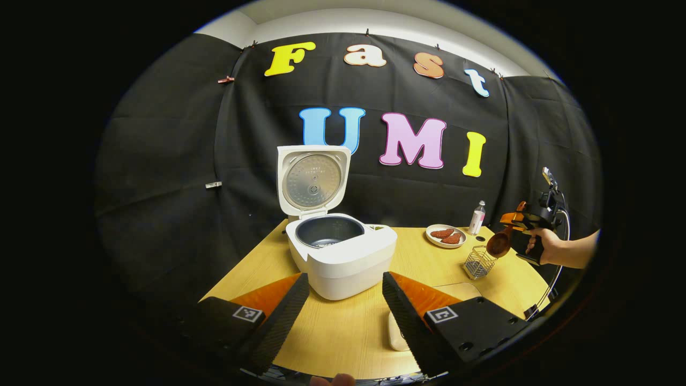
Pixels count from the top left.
**Please determine whether the spot at [371, 92] is closer to the camera than the spot at [262, 209]. Reply YES or NO.**
YES.

**how far apart the spot at [262, 209] and the spot at [466, 215]**
1233 mm

**How distant is the spot at [489, 221] from the spot at [371, 92]?**
Around 1223 mm, point to point.

**Which is more close to camera, the spot at [489, 221] or the spot at [427, 240]?**
The nearer one is the spot at [427, 240].

**Which is closer: the spot at [333, 184], the spot at [466, 215]?**
The spot at [333, 184], I think.

**Estimate the distance from the camera to the spot at [265, 250].**
Around 588 mm.

